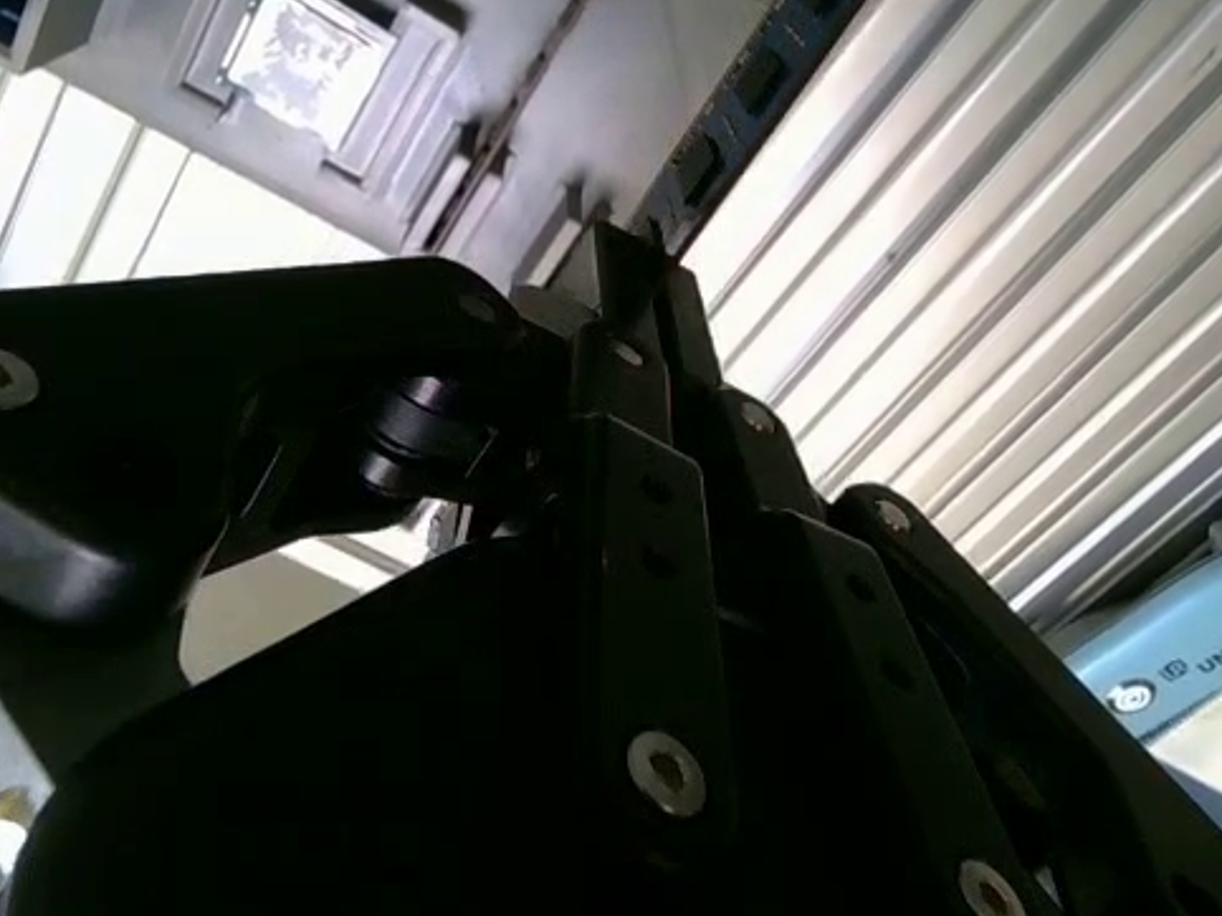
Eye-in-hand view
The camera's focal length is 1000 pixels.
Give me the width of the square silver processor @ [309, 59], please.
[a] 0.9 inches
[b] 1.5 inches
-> b
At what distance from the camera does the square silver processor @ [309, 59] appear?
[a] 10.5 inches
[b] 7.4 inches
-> a
